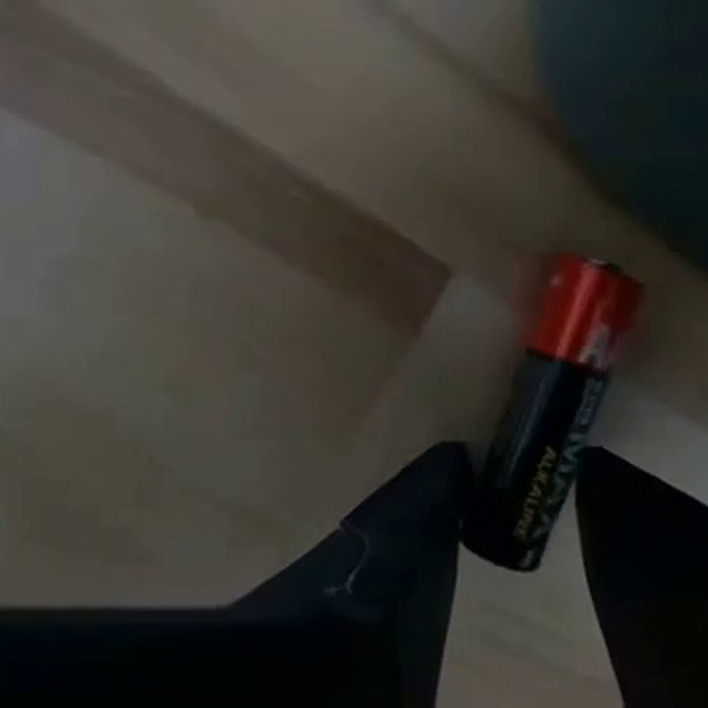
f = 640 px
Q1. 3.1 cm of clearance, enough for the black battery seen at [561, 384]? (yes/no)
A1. Yes.

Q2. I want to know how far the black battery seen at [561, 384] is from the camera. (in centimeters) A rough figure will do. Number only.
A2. 10

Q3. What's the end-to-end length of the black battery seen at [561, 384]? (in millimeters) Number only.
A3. 48

